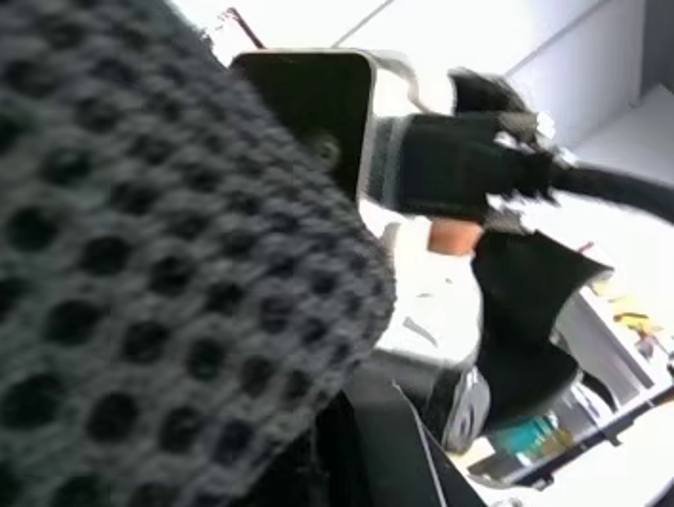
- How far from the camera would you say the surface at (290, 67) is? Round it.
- 16 centimetres
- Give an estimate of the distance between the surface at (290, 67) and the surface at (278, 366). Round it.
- 10 centimetres
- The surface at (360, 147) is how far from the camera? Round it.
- 15 centimetres
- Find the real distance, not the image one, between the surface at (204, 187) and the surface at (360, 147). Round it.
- 8 centimetres
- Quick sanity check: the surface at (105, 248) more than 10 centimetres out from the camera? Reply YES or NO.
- NO
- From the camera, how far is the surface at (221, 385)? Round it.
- 6 centimetres
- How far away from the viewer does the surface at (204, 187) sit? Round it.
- 7 centimetres
